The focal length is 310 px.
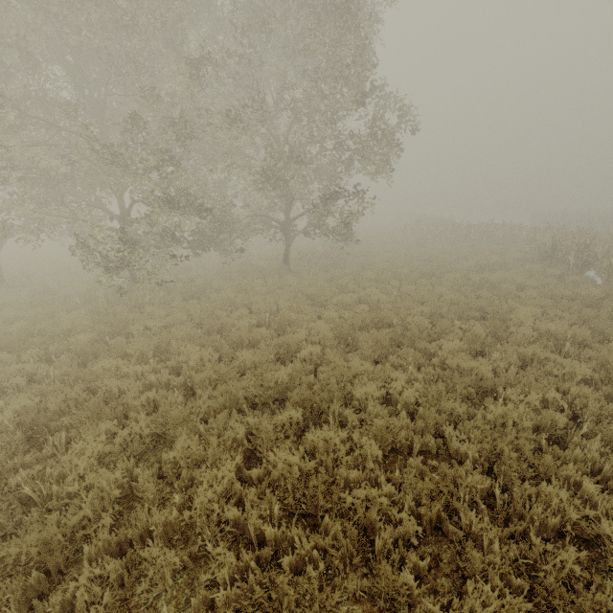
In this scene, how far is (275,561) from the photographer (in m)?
3.28

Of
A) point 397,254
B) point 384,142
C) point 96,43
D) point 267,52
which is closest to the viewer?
point 96,43

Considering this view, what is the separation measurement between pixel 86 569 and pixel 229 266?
54.2 ft

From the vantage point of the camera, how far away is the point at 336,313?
10086 mm

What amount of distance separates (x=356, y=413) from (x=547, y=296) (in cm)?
995

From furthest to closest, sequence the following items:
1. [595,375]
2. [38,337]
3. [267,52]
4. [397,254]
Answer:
[397,254]
[267,52]
[38,337]
[595,375]

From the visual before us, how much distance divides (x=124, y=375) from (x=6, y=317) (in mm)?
6829

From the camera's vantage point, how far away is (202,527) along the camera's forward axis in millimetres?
3555

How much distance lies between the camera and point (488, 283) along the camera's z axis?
12.8 meters

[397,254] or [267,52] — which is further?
[397,254]

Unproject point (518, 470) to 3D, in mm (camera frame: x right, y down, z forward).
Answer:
(2853, 2209, 4121)

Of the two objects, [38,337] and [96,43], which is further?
[96,43]

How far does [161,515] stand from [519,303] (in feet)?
37.2

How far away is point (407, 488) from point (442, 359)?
3.93m

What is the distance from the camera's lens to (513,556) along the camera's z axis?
3354mm

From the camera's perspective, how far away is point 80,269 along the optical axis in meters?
16.3

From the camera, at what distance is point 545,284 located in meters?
13.0

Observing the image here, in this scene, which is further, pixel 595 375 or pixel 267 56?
pixel 267 56

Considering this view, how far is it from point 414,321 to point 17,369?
1010cm

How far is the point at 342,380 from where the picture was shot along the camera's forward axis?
6445 mm

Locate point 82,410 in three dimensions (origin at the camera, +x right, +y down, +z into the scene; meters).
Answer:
(-4.12, 1.91, 5.64)

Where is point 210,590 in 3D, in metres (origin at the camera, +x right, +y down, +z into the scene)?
(-0.98, 2.88, 3.11)

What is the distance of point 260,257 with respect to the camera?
19844 mm
